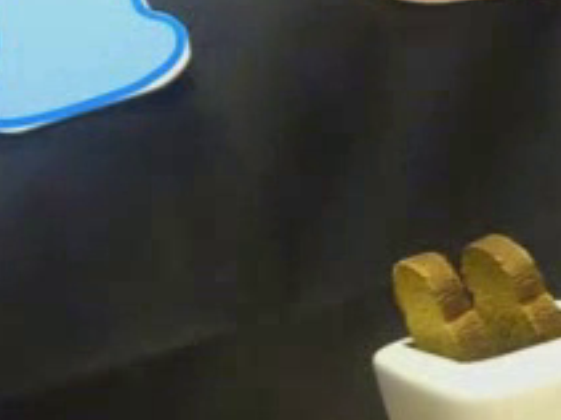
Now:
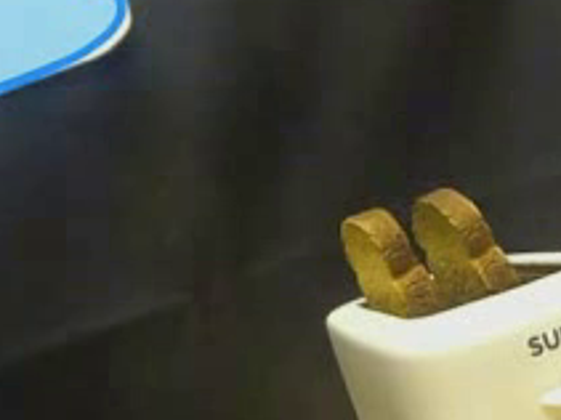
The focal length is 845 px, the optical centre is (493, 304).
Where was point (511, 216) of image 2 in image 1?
[558, 262]
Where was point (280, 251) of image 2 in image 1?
[328, 286]
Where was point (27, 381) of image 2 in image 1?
[72, 404]
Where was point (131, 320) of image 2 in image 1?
[178, 348]
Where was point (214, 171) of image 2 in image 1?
[266, 205]
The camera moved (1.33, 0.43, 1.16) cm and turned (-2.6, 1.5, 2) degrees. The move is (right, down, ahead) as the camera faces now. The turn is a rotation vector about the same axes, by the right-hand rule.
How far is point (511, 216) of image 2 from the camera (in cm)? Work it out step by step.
In image 1: (558, 262)
Lens distortion: too large to triangulate
Depth ≈ 58.6 cm
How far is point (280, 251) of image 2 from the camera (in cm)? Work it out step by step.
In image 1: (328, 286)
Lens distortion: too large to triangulate
Depth ≈ 52.7 cm
